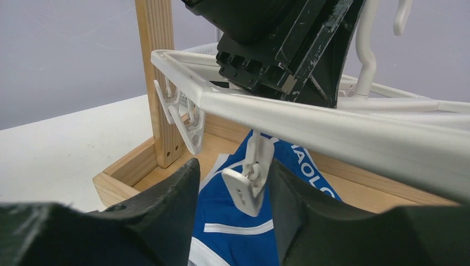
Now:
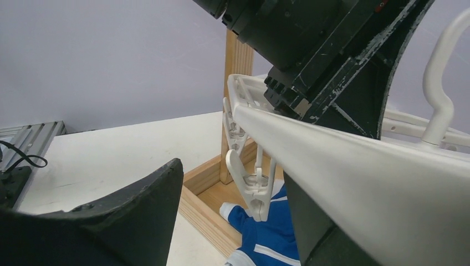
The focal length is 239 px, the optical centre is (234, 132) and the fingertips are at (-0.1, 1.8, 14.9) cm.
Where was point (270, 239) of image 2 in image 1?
[220, 214]
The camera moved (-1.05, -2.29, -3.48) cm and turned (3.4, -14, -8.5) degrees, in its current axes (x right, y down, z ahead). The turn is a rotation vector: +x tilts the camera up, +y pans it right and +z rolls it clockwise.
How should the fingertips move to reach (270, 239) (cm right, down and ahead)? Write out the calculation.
Same point in image 1: (220, 214)
Lens distortion: small
With the camera's turn undone = (220, 214) rotated by (-3.4, 14, 8.5) degrees = (265, 232)
Disparity in y = 232 - 239 = -7 px, too small to triangulate
Estimated depth ≈ 27.7 cm
Right of the camera ≈ 4.3 cm
Down from the camera ≈ 12.6 cm
Offset = (right, down, depth) - fingertips = (4.3, 12.6, 27.7) - (-0.1, 1.8, 14.9) = (4.4, 10.8, 12.8) cm
Between the fingers? no
